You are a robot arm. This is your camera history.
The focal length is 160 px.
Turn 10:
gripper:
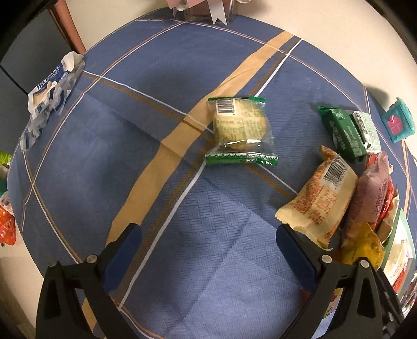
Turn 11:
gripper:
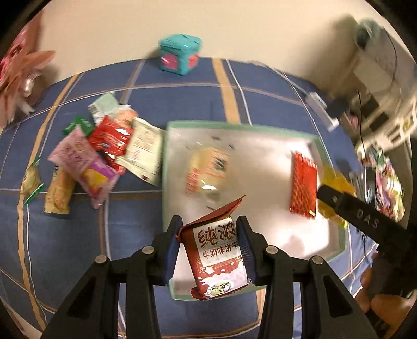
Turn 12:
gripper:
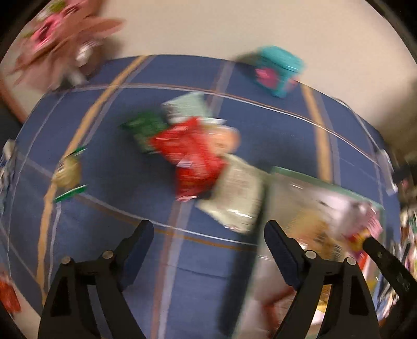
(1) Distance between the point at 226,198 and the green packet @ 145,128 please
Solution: 13.8cm.
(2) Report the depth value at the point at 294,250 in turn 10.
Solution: 7.6cm.
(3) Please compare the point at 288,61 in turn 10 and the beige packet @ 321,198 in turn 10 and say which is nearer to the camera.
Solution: The beige packet @ 321,198 in turn 10.
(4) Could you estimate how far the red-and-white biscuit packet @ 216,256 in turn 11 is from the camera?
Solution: 9.9cm.
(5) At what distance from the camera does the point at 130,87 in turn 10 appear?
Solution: 17.0cm.
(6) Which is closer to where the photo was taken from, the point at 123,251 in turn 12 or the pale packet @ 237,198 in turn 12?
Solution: The point at 123,251 in turn 12.
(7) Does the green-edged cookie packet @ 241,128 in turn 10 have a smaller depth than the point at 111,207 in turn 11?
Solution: Yes.
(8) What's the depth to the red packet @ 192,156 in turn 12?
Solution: 16.3cm.
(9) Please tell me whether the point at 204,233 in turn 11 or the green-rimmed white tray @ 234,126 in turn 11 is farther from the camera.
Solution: The green-rimmed white tray @ 234,126 in turn 11.
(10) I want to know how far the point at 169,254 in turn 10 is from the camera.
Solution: 12.6cm.
